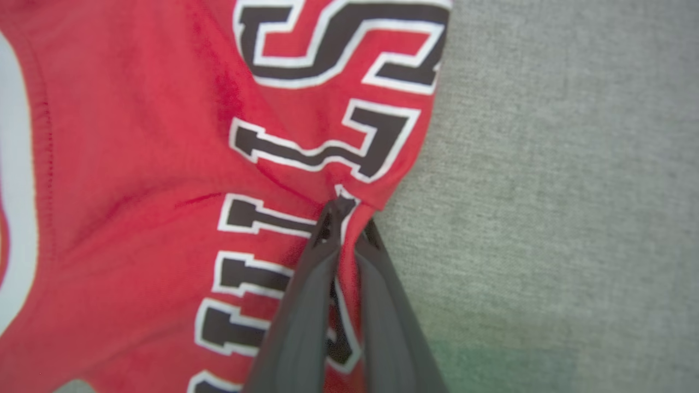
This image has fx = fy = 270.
The spot at <521, 375> lies at roughly 3.5in from the camera.
The picture puts the garment seen at <164, 164> at a depth of 3.8in.
The distance from the camera to the spot at <75, 197> is 3.9in.
The spot at <95, 280> lies at a distance from the garment seen at <164, 164> of about 2.0in.
The distance from the camera to the spot at <578, 124> is 3.6in.
The spot at <555, 357> is at a depth of 3.5in.
The spot at <95, 280> has a depth from the camera of 3.7in.
